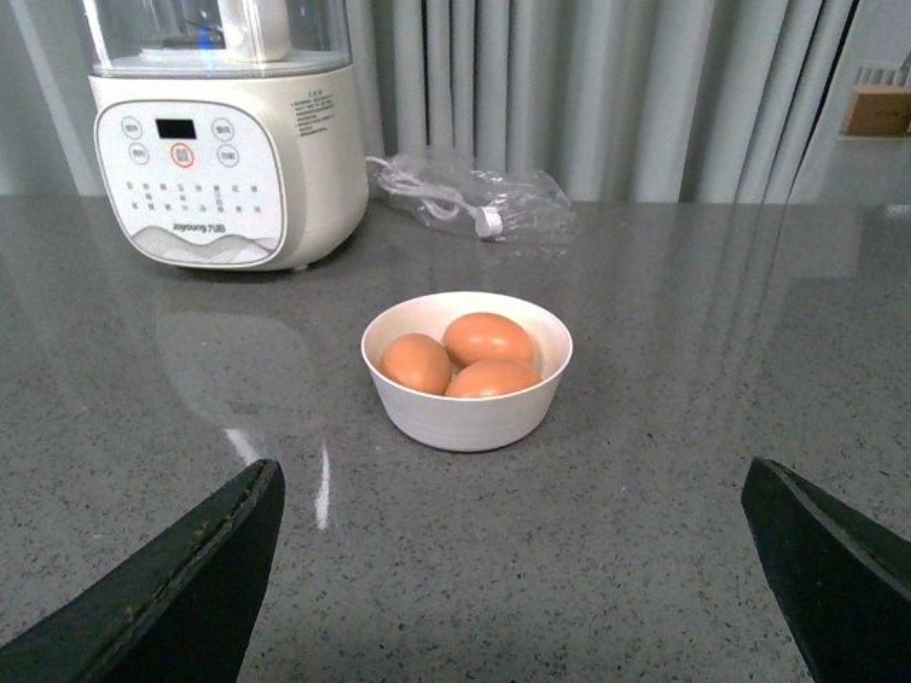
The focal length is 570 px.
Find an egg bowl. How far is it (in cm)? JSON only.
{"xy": [463, 426], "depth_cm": 28.2}
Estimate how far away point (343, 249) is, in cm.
56.1
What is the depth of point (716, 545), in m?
0.251
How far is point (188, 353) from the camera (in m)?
0.392
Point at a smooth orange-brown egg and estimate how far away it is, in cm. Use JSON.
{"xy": [476, 337], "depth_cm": 33.7}
